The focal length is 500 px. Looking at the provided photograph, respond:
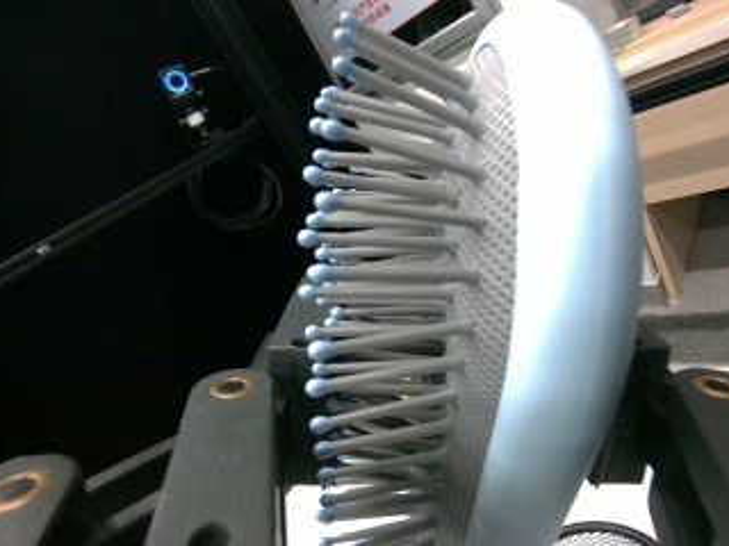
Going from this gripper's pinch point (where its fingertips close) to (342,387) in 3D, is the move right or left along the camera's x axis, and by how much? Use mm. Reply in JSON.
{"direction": "left", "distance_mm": 20}

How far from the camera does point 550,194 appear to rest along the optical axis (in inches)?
2.31

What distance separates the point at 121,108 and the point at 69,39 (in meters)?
0.169

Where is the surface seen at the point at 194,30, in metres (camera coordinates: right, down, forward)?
(-0.445, -0.641, 1.335)

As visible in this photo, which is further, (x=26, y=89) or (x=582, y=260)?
(x=26, y=89)

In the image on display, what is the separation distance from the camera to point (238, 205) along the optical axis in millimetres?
1455

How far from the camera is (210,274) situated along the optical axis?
138.7 centimetres

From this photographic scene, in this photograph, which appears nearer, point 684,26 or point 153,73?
point 684,26

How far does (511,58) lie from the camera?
0.223 feet

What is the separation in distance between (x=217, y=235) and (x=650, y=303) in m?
1.281

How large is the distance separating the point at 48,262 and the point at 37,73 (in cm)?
41.5

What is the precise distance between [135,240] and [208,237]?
0.627 ft

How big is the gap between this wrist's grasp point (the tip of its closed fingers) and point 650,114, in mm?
1286

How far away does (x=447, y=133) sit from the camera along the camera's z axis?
0.083 meters

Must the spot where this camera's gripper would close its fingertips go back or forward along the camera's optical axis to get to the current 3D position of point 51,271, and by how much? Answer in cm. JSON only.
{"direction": "forward", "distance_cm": 101.9}

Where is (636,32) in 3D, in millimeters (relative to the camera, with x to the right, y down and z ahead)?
(618, -546, 1073)

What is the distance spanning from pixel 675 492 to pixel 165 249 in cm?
136.4

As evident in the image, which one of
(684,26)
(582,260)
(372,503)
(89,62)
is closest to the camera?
(582,260)

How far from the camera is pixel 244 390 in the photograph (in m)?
0.077

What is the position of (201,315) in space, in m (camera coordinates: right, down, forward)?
(-0.433, 0.113, 1.363)

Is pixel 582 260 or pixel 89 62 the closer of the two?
pixel 582 260

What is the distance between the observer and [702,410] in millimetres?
66

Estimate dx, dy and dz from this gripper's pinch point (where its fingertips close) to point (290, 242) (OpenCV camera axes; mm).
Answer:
(-239, -100, 1422)

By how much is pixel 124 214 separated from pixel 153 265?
0.144m

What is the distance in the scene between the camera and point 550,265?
5.8cm

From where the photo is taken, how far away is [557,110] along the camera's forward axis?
2.35 inches

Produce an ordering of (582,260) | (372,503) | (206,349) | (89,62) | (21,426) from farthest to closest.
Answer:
(206,349)
(89,62)
(21,426)
(372,503)
(582,260)
